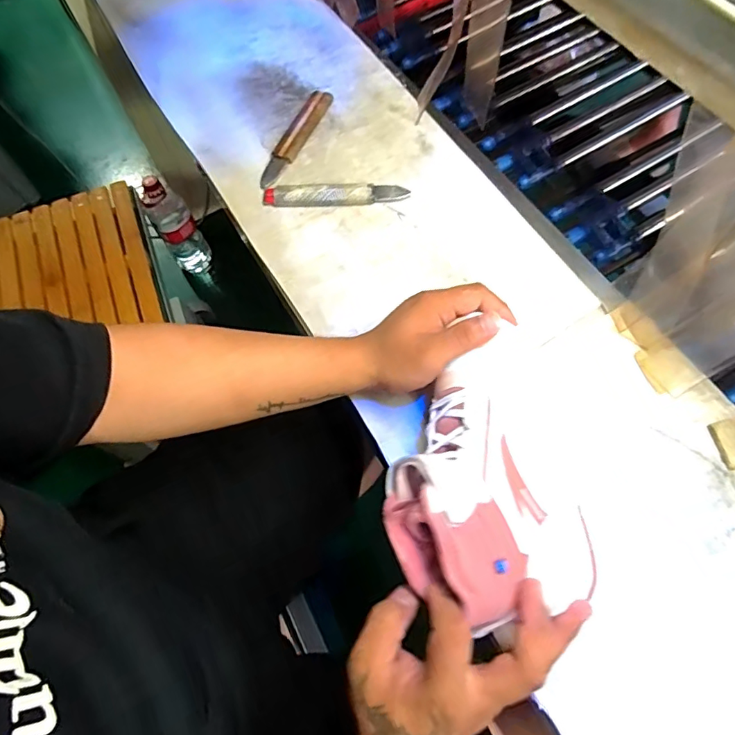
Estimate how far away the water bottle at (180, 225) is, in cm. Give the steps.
Opposite edges: (144, 176), (207, 272)
Actual size across the line of sight ≈ 30.4 cm
Size in the image = √((207 - 144)² + (272 - 176)²) = 115 px
Focal length ≈ 510 px
Distance from the camera = focal length × actual size / size in the image = 510 × 30.4 / 115 = 134.8 cm
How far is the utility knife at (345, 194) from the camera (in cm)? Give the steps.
Opposite edges: (262, 196), (410, 194)
Actual size across the line of sight ≈ 17.0 cm
Size in the image = √((410 - 262)² + (196 - 194)²) = 148 px
Distance from the camera = focal length × actual size / size in the image = 510 × 17.0 / 148 = 58.6 cm
